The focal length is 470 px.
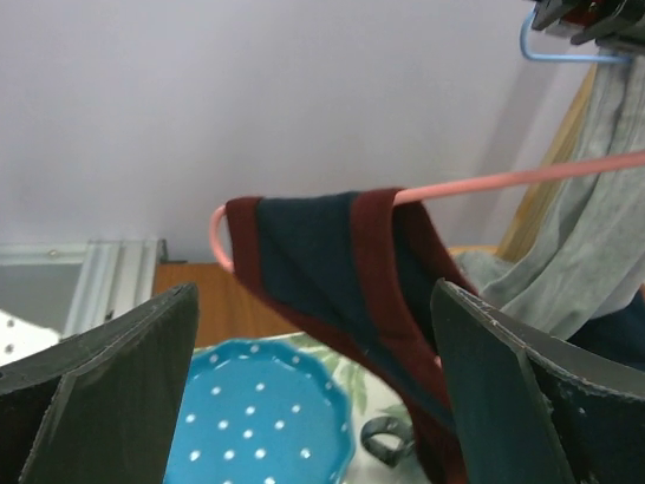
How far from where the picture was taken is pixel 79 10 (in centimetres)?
43.0

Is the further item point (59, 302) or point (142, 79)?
point (59, 302)

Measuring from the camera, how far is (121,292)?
0.56 meters

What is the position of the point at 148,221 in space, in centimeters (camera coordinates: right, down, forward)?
(-23.0, -2.7, 60.9)

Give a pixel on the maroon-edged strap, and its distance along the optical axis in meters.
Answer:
(332, 265), 0.186 meters

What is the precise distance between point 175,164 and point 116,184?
78mm

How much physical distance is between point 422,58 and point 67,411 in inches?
20.70

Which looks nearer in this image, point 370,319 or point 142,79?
point 370,319

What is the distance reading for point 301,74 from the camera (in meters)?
0.51

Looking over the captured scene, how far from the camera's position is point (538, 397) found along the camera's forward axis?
7.8 cm

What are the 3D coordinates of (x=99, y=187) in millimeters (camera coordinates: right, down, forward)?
(-273, -67, 563)

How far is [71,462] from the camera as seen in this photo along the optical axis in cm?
7.3

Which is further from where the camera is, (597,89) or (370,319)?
(597,89)

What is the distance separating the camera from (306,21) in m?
0.47

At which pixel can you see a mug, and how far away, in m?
(385, 436), 0.427 m

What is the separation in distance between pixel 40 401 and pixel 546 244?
15.91 inches

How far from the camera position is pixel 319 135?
0.56 metres

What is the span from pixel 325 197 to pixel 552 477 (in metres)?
0.13

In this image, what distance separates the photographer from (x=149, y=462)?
10.6cm
